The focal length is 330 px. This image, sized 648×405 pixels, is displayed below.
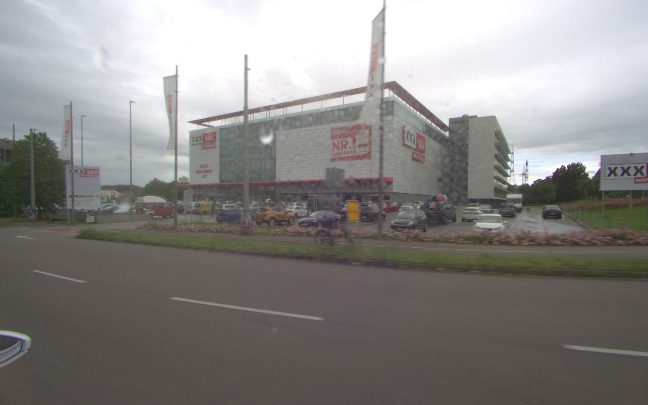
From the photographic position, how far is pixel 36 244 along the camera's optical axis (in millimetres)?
15312

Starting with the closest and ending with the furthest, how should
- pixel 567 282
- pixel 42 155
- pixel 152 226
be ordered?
pixel 567 282 → pixel 152 226 → pixel 42 155

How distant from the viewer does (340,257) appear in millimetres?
10467

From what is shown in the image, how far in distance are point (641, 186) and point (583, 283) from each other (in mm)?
45099

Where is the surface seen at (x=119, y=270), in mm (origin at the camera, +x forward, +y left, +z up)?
(8756, 5401, -1582)

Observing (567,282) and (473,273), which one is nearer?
(567,282)

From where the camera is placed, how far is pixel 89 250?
13.0 meters

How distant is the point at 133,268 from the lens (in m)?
9.09

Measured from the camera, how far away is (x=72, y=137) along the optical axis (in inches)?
1260

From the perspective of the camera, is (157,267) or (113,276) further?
(157,267)

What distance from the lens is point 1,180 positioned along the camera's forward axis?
4519 cm

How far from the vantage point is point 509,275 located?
806 cm

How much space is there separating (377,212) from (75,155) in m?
31.9

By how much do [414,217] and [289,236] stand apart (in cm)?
1065

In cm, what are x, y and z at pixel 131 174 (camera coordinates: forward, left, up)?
(3966, 2308, 387)

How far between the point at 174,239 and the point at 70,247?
13.3 ft

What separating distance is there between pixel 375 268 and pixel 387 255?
102cm

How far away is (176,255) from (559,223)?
35543mm

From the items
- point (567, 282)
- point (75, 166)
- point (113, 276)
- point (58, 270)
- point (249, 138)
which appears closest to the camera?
point (567, 282)

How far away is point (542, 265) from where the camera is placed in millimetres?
8225

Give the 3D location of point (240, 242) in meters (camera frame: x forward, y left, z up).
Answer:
(14.08, 3.55, -1.38)

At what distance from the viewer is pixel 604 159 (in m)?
40.6

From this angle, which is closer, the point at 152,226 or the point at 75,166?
the point at 152,226
